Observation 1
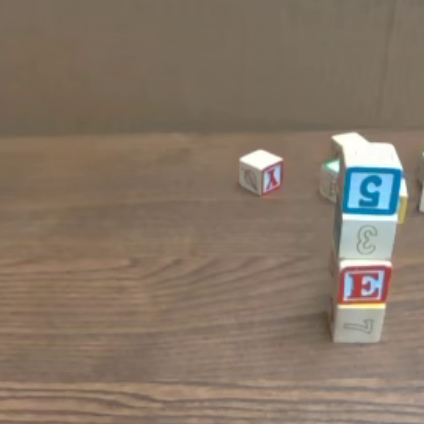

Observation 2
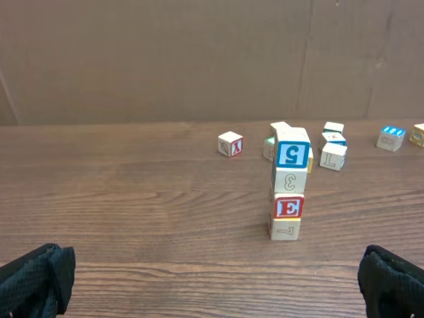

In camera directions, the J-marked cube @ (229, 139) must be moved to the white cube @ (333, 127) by 18.3 cm right, 2.3 cm up and 2.6 cm forward.
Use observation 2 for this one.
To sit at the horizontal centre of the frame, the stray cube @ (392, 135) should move left.
